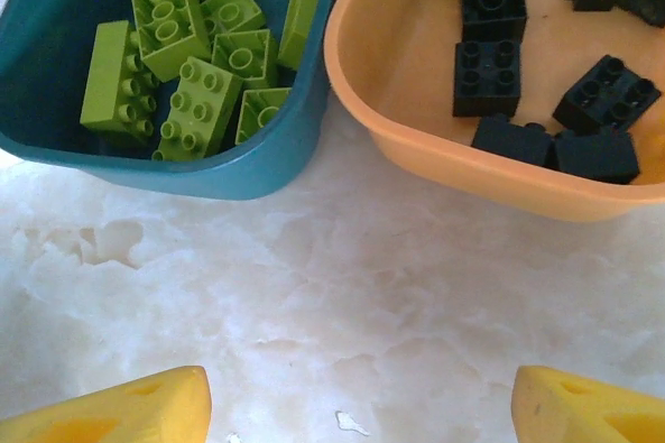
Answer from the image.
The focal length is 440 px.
I want to touch the orange tub at <395, 21>. How should I move, in my own frame?
(A) right 0.8 inches, up 2.6 inches, forward 7.5 inches
(B) right 0.8 inches, down 2.6 inches, forward 7.5 inches
A
